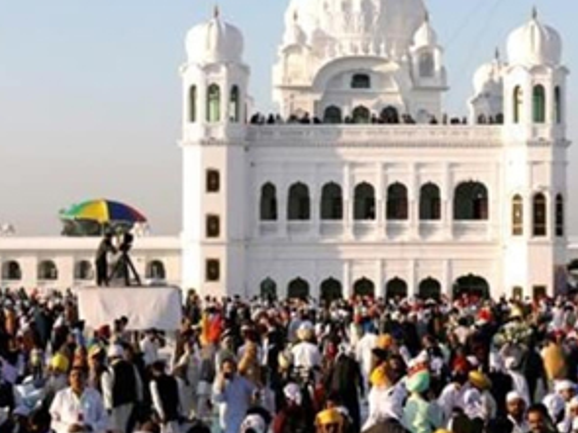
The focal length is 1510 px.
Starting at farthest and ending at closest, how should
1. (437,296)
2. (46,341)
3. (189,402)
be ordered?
(437,296)
(46,341)
(189,402)

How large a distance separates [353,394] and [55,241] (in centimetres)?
4867

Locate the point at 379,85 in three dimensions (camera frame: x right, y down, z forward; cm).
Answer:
(338, -493, 5673)

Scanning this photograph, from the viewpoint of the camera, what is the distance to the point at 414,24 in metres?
59.2

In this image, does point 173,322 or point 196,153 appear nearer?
point 173,322

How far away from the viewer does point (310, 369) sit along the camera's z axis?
17.7 metres

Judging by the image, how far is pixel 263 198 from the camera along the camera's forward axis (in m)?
51.6

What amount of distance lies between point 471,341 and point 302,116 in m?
36.5

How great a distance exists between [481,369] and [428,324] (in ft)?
36.3

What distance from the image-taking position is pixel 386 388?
1266cm

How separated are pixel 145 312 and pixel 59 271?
124ft

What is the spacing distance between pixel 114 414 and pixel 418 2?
154ft

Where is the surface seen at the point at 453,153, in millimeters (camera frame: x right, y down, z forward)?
(5571, -2121, 51054)

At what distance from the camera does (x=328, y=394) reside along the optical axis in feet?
45.0

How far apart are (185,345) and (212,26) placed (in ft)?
112

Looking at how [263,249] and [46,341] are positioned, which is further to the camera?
[263,249]

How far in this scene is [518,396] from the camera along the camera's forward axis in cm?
1108

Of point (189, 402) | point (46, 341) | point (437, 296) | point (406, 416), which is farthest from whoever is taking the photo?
point (437, 296)

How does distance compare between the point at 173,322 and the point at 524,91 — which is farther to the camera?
the point at 524,91

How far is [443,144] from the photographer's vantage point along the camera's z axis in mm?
51031

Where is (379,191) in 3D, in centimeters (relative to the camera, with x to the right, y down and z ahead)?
(303, -85, 5081)

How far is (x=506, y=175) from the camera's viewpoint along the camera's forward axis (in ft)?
166

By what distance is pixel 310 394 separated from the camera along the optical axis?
13710 millimetres
